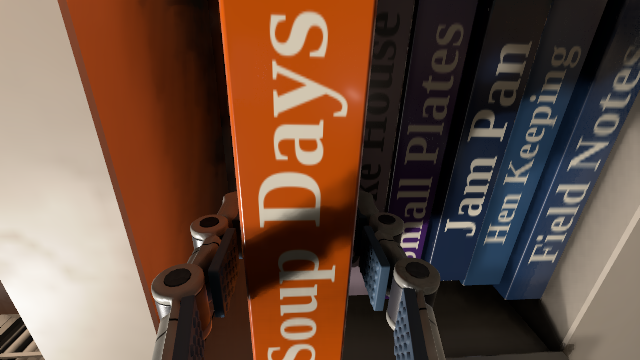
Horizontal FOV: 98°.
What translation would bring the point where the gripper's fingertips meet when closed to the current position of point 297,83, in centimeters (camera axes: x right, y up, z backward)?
(0.4, 4.7, 6.9)

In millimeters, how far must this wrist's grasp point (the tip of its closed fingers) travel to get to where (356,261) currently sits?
88

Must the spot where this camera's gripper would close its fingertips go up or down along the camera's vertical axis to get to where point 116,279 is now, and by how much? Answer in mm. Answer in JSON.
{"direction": "down", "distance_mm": 37}

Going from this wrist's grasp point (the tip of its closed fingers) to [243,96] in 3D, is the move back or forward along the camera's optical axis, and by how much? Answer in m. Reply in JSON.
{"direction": "back", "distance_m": 0.068}

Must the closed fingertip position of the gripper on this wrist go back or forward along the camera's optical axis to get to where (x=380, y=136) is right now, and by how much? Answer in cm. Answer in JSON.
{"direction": "forward", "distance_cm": 3.2}

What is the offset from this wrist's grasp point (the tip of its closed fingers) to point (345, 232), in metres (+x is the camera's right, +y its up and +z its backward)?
(0.018, 0.006, 0.050)

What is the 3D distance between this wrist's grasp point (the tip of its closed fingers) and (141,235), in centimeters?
10.1

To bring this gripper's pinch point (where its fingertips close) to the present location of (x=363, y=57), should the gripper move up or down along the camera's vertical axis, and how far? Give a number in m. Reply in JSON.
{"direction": "up", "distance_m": 0.053}

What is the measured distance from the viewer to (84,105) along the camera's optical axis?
12.7cm

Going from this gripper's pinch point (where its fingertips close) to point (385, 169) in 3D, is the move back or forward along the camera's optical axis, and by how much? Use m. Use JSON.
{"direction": "forward", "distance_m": 0.041}

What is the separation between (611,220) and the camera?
7.62 inches

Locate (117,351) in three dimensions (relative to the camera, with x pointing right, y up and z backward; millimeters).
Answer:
(-139, -118, -191)

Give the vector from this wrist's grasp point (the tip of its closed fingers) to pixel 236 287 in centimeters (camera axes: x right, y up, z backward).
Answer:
(-7.8, -9.0, -15.4)

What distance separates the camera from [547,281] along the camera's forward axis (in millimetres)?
232

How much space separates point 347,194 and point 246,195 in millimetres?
29

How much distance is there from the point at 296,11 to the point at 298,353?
4.58 inches

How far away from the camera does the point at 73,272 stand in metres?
0.162

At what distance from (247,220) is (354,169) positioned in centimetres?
3.5

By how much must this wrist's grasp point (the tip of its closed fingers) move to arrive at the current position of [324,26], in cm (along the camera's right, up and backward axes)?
(1.1, 5.8, 7.3)

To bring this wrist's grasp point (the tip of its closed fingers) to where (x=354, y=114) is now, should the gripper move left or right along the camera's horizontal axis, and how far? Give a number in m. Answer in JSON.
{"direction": "right", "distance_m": 0.019}
